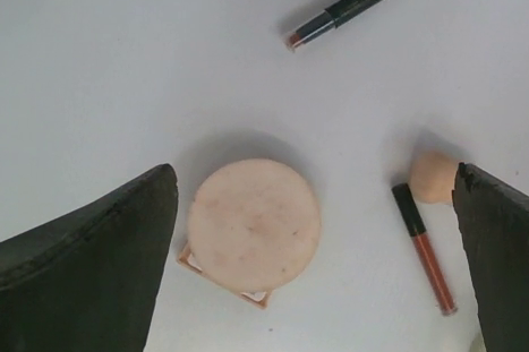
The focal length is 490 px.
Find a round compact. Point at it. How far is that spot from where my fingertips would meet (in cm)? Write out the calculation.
Where the fingertips would meet: at (314, 174), depth ~ 14.9 cm
Round compact: at (255, 209), depth ~ 32.4 cm
Ahead = object depth - fingertip depth = 32.4 - 14.9 = 17.5 cm
Right of the fingertips ~ -4.1 cm
Down from the fingertips ~ 4.5 cm
Straight-line distance = sqrt(ahead**2 + right**2 + down**2) = sqrt(17.5**2 + (-4.1)**2 + 4.5**2) = 18.5 cm
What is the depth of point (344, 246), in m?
0.359
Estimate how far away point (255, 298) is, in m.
0.343
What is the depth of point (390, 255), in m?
0.364
